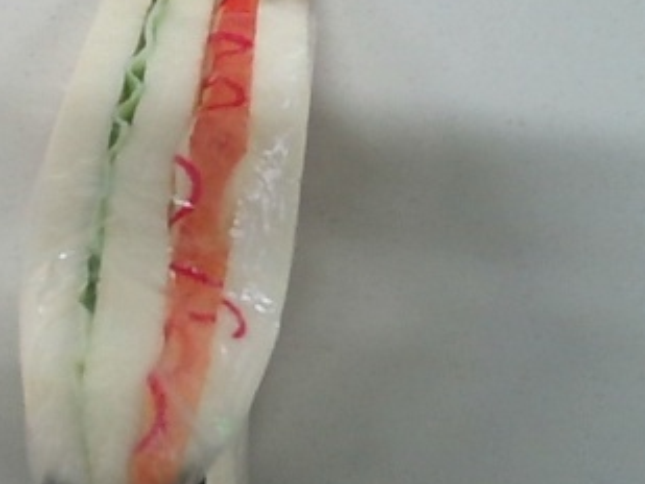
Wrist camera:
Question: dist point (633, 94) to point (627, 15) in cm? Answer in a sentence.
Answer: Between point (633, 94) and point (627, 15), the distance is 1.9 cm.

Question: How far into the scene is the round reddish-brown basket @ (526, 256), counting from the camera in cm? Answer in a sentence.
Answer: The camera can't see the round reddish-brown basket from here.

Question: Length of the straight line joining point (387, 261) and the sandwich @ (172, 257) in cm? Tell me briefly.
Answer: Straight-line distance, point (387, 261) to the sandwich @ (172, 257): 8.8 cm.

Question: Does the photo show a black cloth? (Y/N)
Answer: N.

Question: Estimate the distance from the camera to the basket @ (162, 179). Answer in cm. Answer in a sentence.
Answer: I can't find the basket in this picture.

